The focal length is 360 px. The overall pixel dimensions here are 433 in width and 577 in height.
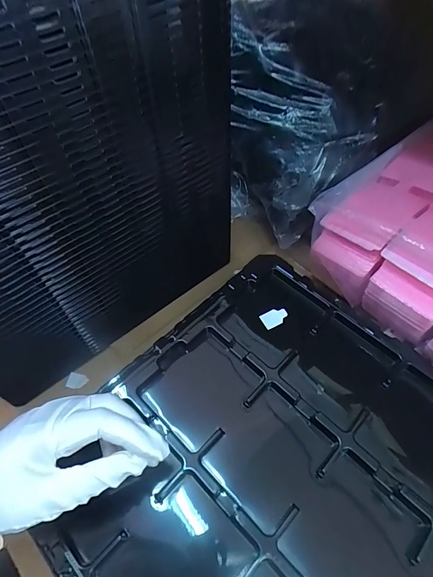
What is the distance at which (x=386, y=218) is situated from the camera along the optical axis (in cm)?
37.8

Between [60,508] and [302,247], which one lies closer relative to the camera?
[60,508]

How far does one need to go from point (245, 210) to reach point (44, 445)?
1.407 feet

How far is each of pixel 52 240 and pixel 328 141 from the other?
348mm

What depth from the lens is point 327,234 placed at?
1.364 feet

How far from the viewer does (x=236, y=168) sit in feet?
1.805

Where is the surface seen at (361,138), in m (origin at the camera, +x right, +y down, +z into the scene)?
(0.185, -0.192, 0.455)

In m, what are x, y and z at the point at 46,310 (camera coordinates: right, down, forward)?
(-0.165, 0.021, 0.345)

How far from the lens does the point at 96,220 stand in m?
0.316

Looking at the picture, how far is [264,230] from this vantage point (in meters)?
0.553

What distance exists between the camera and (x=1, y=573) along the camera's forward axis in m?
0.457

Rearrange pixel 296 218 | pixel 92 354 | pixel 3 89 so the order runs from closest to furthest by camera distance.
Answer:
pixel 3 89 < pixel 92 354 < pixel 296 218

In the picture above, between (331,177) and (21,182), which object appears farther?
(331,177)

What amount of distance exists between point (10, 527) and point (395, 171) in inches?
19.76

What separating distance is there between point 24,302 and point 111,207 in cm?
11.7

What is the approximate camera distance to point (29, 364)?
362mm

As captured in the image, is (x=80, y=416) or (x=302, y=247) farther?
(x=302, y=247)

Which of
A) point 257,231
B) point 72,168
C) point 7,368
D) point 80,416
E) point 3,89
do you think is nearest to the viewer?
point 3,89

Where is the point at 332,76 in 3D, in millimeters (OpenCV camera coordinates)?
(144, -265, 444)

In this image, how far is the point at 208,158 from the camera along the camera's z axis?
1.269 ft

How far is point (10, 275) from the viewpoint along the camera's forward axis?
0.293m

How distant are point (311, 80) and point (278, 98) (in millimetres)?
44

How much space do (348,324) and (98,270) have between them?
0.263m
